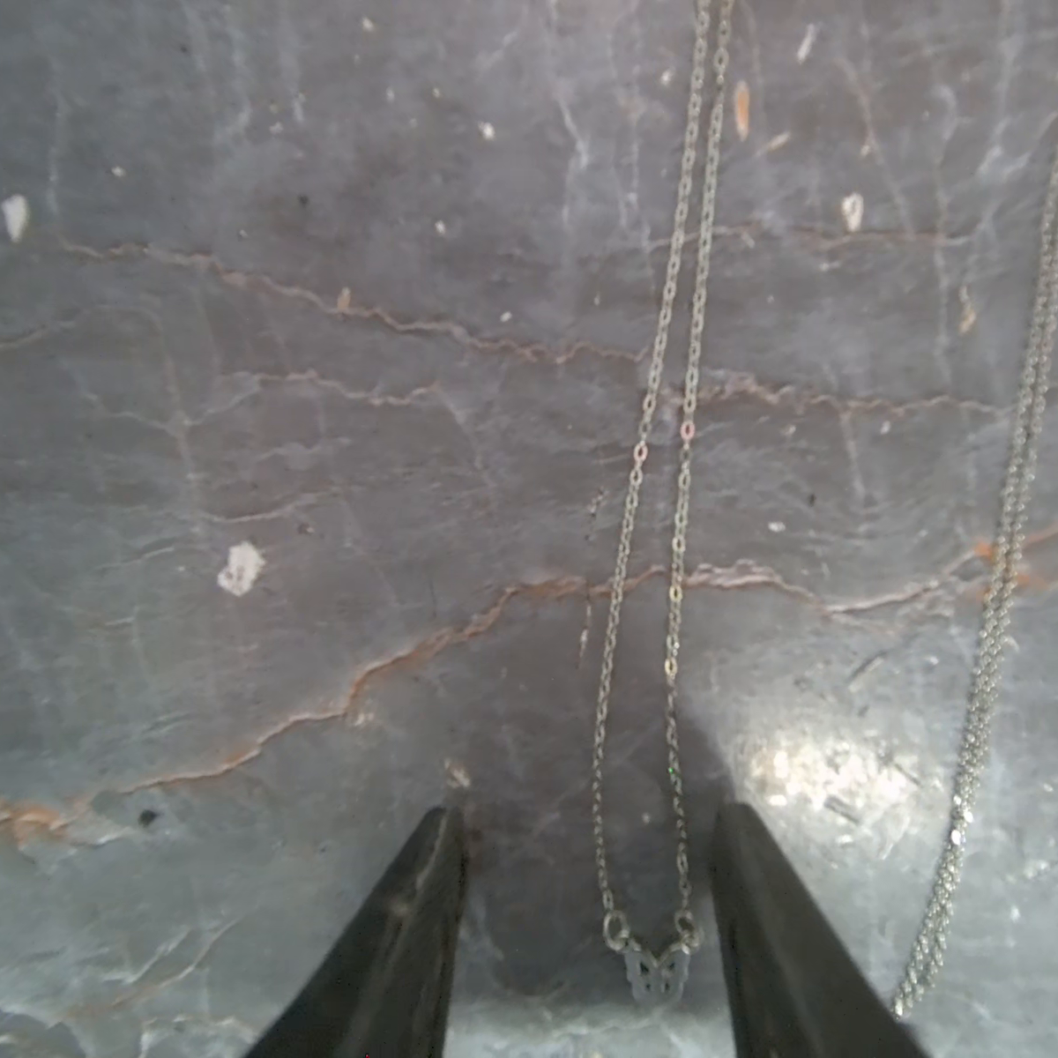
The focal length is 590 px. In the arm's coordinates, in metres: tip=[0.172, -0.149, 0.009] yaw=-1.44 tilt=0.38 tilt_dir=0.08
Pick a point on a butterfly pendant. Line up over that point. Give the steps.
Butterfly pendant: at (658, 975)
Going straight down, the gripper lands at: (574, 840)
Error right in the image: about 0.013 m
Error up in the image: about -0.023 m
Image right, in the arm's axes = (cos(yaw), sin(yaw)) = (cos(-1.44), sin(-1.44)) = (0.130, -0.991)
Image up, in the arm's axes = (-sin(yaw), cos(yaw)) = (0.991, 0.130)
Move = error right * image right + error up * image up = 0.013 * (0.130, -0.991) + (-0.023) * (0.991, 0.130) = (-0.021, -0.016) m
Goal = tip + move = (0.172, -0.149) + (-0.021, -0.016) = (0.151, -0.165) m
Distance to move = sqrt((-0.021)^2 + (-0.016)^2) = 0.026 m
Lined up to begin with (within 0.02 m)? 0.026 >= 0.02, so no
